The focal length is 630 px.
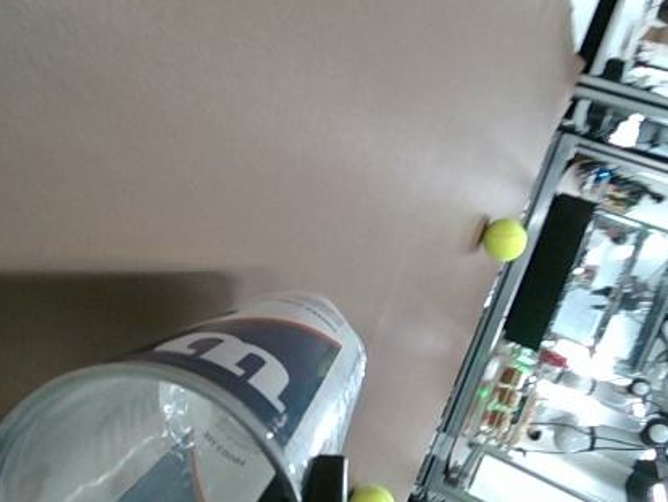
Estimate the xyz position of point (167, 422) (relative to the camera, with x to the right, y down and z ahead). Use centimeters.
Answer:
(-5.8, 5.9, 21.6)

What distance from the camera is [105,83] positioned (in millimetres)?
206

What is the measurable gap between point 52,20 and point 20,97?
2.4 cm

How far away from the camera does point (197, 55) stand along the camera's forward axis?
242mm

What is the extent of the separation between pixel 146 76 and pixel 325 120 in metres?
0.149

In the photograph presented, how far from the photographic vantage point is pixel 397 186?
1.694 feet

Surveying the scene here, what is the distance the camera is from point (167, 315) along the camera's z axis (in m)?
0.283

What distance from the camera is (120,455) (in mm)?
193

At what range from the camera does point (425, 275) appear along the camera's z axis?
0.729m

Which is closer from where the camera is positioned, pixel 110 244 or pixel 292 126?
pixel 110 244

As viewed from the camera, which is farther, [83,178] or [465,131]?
[465,131]

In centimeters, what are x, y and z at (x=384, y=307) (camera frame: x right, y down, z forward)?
(5.1, 5.7, 62.1)

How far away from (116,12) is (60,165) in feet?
0.168

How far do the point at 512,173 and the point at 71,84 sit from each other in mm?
944

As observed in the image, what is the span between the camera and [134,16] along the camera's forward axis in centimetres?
20.7

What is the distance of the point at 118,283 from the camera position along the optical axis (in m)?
0.246

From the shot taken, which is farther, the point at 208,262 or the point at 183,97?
the point at 208,262
